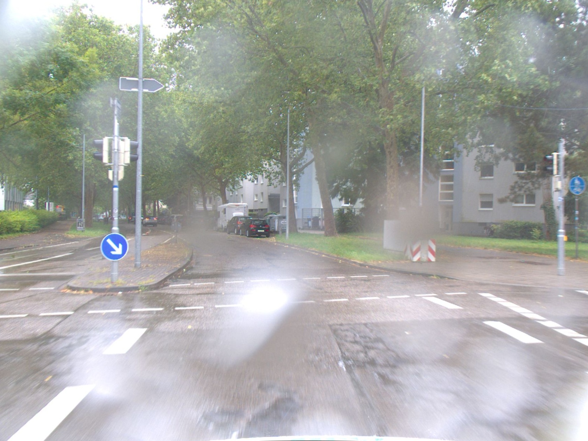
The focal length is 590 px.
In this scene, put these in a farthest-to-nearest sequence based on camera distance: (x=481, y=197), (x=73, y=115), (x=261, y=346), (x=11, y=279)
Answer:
1. (x=481, y=197)
2. (x=73, y=115)
3. (x=11, y=279)
4. (x=261, y=346)

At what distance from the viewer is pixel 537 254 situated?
2275 centimetres

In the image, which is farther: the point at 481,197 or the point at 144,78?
the point at 481,197

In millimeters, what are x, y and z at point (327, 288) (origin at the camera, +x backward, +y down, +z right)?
(-13221, 1444, 745)

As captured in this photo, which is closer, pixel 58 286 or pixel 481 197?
pixel 58 286

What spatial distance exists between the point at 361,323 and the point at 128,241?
699 centimetres

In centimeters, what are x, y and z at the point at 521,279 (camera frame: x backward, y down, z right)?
(-1504, 143, 581)

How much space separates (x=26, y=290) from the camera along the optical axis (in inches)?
512

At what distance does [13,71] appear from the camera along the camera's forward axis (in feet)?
77.8

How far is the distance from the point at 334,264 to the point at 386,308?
363 inches

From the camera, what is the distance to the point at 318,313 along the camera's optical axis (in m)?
9.57

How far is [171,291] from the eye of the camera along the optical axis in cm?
1378

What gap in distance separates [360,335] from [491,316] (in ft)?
8.23

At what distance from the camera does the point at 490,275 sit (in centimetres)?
1570

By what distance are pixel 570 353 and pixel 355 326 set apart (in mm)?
2858

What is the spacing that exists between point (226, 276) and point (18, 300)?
4500 millimetres

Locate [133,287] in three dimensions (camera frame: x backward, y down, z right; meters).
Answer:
(-13.55, 1.45, -3.64)

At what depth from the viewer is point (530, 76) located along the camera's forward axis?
824 inches

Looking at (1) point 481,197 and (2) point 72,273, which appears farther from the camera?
(1) point 481,197

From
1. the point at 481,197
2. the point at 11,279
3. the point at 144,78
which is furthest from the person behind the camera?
the point at 481,197

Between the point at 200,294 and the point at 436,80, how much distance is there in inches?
471

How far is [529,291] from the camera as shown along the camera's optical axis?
1266 cm

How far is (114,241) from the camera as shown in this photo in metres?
13.6
